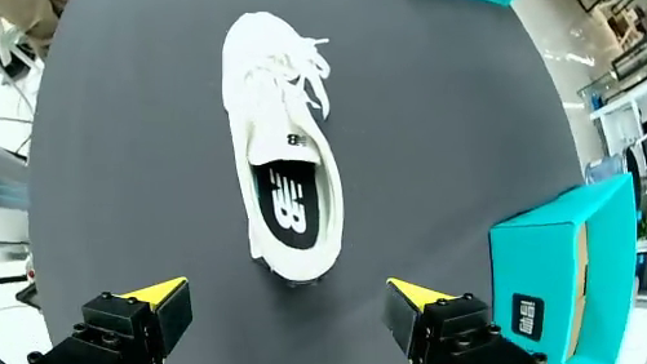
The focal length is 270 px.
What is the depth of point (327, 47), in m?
0.313
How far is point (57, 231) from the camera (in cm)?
27.7
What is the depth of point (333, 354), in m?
0.256
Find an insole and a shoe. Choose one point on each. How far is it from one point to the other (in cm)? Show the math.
Insole: pixel (287, 189), depth ≈ 24.8 cm
Shoe: pixel (308, 227), depth ≈ 24.4 cm
Difference across the image ≈ 4.0 cm
Depth difference = 24.8 − 24.4 = 0.4 cm
Straight-line distance = √(difference across the image² + depth difference²) = √(4.0² + 0.4²) = 4.0 cm
